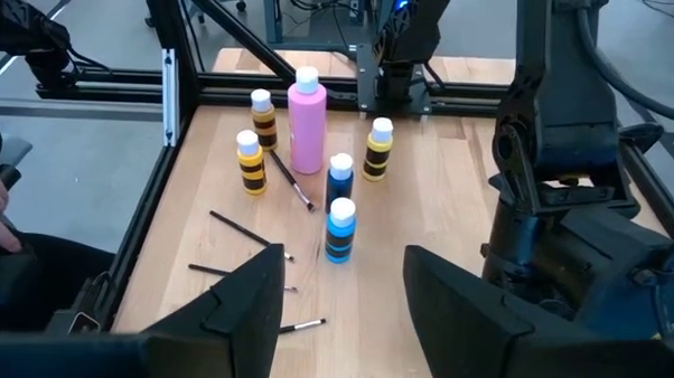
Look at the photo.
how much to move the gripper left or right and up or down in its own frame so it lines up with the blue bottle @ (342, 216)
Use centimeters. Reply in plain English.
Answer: The alignment correction needed for the blue bottle @ (342, 216) in the gripper frame is 1.9 cm right and 10.2 cm down.
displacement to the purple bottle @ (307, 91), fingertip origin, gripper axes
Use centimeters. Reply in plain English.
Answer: Estimate: 2.0 cm left, 2.2 cm up and 37.4 cm forward.
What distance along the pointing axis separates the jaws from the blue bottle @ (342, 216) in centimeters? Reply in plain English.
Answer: I'd say 26.9 cm.
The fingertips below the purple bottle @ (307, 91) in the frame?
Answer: Yes.
